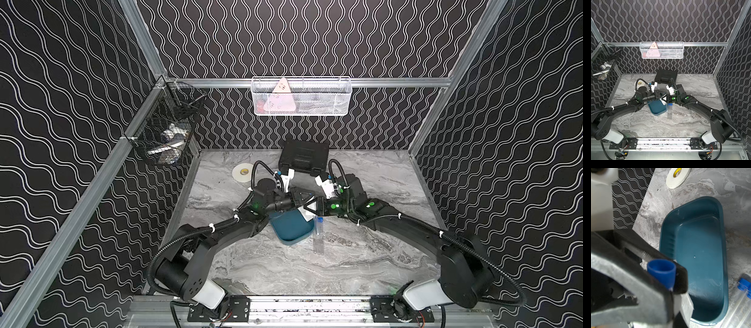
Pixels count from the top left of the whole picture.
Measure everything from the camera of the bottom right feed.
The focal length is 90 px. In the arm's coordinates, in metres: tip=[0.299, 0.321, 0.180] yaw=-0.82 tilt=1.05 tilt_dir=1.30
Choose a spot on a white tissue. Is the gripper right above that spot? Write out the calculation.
White tissue: at (685, 305)
Going straight down, the gripper lands at: (710, 289)
Offset right in the image ≈ 0.027 m (as if seen from straight overhead; perspective puts the point's pixel left of the landing spot)
Offset up in the image ≈ -0.003 m
Image right, in the arm's axes = (cos(yaw), sin(yaw)) = (cos(-0.82), sin(-0.82)) = (0.682, -0.731)
Image up, in the arm's axes = (-sin(yaw), cos(yaw)) = (0.731, 0.682)
Move = offset right * image right + offset up * image up = 0.027 * (0.682, -0.731) + (-0.003) * (0.731, 0.682) = (0.016, -0.022) m
Target = tip + move = (0.299, 0.321) + (0.016, -0.022) = (0.315, 0.299) m
Length of the move = sqrt(0.016^2 + (-0.022)^2) = 0.027 m
Lined up (within 0.02 m)? 0.027 >= 0.02, so no
